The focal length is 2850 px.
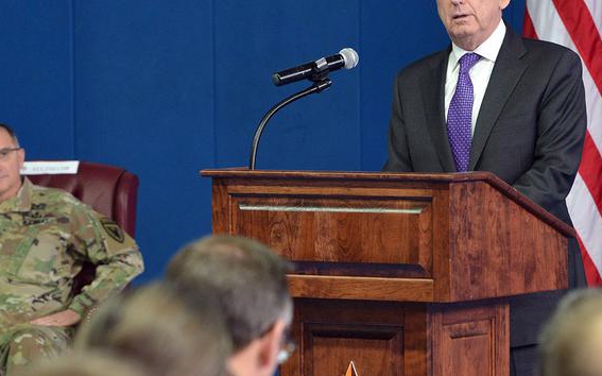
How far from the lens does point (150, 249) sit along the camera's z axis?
12.3 metres

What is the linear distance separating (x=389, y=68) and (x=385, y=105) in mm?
165

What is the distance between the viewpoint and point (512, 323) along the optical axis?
7038 millimetres

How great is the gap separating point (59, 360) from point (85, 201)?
8.55 metres

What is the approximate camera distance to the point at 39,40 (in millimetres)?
12495

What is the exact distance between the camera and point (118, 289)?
9.86m

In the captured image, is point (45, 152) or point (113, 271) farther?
point (45, 152)

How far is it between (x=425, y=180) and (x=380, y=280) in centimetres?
24

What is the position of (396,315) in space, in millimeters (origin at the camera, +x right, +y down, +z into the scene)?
(207, 278, 6177)

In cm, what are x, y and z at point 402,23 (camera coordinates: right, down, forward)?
(41, -66, 1153)

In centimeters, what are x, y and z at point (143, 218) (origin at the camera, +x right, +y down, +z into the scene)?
(-68, 13, 1235)

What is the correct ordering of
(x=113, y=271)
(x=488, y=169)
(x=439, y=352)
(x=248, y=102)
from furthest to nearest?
(x=248, y=102) > (x=113, y=271) > (x=488, y=169) > (x=439, y=352)

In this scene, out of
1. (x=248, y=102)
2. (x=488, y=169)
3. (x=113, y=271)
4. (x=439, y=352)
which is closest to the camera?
(x=439, y=352)

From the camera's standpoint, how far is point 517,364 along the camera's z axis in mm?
7073

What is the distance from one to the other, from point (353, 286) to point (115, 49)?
6.36 m

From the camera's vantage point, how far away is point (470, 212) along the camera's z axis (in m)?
6.10

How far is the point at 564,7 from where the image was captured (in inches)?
389

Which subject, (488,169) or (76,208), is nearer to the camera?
(488,169)

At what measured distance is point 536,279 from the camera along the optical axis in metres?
6.53

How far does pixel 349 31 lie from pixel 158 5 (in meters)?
1.03

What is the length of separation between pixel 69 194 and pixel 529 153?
11.0 feet

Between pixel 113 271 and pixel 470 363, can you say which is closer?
pixel 470 363

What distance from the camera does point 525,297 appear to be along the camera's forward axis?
7015 millimetres
